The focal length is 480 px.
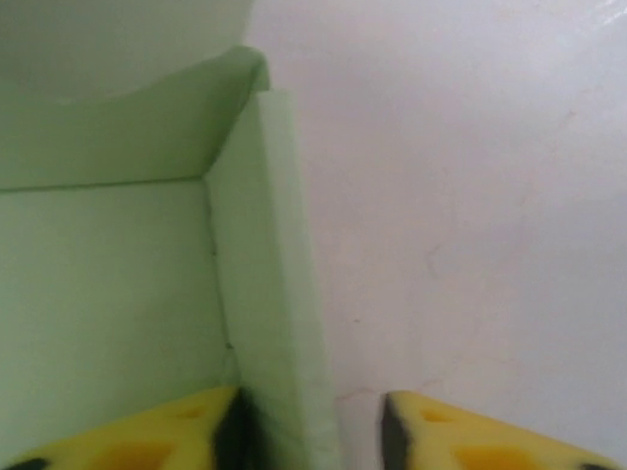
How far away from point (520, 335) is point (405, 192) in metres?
0.050

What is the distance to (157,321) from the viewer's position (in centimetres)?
9.2

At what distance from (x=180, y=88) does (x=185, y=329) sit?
0.048 meters

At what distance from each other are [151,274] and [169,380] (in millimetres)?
21

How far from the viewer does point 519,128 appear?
139 millimetres

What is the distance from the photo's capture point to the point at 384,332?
0.111 metres

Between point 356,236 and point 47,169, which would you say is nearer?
point 47,169

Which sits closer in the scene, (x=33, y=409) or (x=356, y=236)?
(x=33, y=409)

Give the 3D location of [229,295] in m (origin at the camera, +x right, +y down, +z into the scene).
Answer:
(-0.016, 0.012, 0.091)

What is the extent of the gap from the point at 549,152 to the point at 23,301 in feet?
0.463

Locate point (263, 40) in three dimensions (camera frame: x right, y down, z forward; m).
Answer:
(-0.012, -0.046, 0.112)

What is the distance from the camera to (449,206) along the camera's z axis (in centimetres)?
12.5

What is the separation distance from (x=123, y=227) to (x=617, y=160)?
0.151 m

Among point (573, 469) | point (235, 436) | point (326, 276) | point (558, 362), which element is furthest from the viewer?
point (558, 362)

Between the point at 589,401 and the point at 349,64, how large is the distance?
11.3 centimetres

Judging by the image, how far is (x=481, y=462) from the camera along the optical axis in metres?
0.071

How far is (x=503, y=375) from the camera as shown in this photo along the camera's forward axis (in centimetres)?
12.2

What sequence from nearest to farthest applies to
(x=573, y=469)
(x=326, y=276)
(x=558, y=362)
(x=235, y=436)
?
(x=573, y=469)
(x=235, y=436)
(x=326, y=276)
(x=558, y=362)

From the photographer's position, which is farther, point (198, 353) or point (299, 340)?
point (198, 353)

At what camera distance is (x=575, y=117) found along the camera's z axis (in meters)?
0.150

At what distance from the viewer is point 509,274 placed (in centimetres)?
12.8

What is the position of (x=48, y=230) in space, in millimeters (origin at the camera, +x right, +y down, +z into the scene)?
(-49, -1, 87)

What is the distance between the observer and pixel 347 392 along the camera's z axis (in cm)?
10.4
